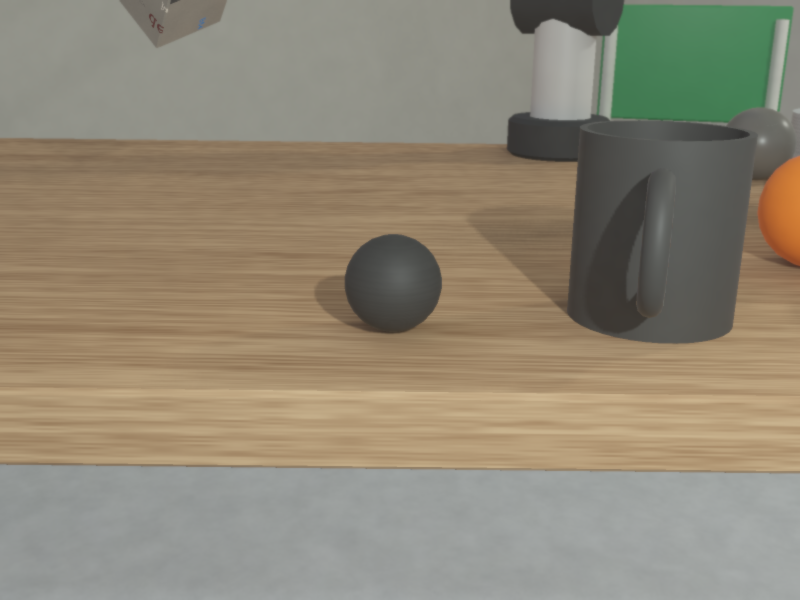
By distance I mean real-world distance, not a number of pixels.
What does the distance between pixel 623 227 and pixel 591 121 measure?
18.35 inches

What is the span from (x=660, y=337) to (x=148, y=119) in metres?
3.60

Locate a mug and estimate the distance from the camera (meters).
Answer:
[695,228], 0.350 meters

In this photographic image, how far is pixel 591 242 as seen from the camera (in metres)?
0.37

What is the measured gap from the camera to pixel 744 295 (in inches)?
16.83

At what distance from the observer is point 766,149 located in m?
0.69

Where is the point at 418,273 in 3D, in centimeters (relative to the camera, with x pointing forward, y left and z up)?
(35.4, -0.7, 1.0)

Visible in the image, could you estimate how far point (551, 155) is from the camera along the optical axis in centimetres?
79.8

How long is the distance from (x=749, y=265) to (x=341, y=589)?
103.0 centimetres

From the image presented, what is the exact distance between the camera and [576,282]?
0.38 meters

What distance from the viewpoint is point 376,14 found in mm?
4075

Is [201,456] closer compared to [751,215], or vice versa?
[201,456]

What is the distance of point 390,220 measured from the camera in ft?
1.87

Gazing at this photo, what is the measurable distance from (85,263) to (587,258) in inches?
10.11

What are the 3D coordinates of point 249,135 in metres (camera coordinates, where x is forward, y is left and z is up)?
(3.928, 0.652, 0.712)

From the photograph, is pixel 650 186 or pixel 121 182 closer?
pixel 650 186

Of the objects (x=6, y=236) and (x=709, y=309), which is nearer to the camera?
(x=709, y=309)

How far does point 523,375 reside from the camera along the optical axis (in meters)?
0.33
